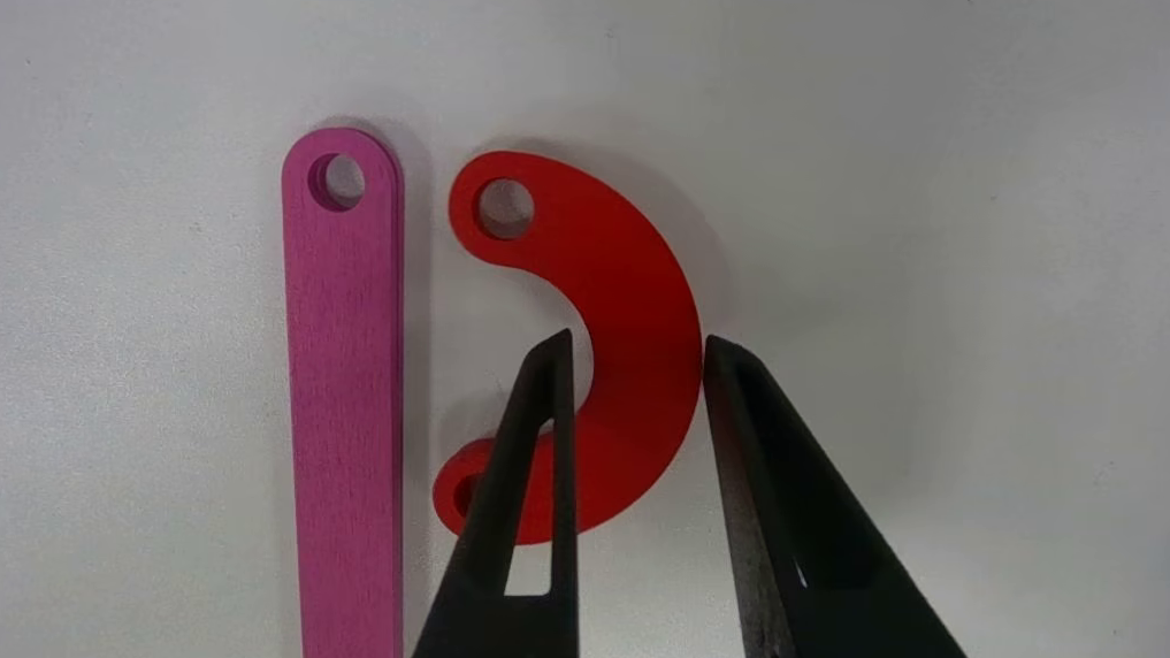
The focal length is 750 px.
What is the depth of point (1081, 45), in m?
0.119
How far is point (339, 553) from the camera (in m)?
0.138
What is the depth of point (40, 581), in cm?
14.6
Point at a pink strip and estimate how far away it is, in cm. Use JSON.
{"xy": [344, 443], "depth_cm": 13.2}
